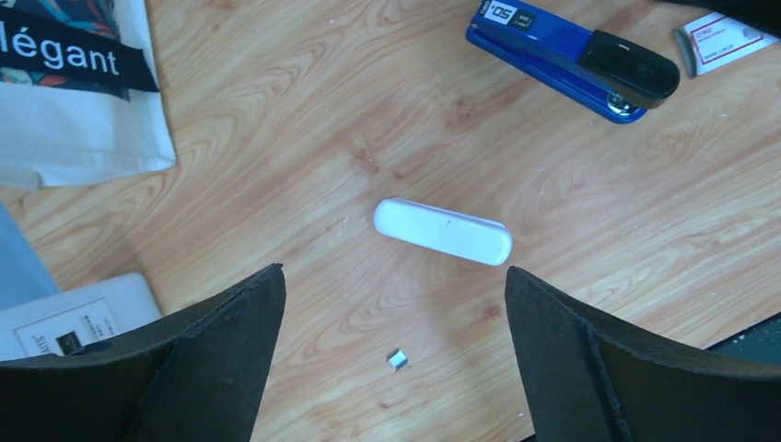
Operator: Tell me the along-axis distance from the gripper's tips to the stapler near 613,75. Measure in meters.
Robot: 0.159 meters
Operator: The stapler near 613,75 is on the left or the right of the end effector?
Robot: Right
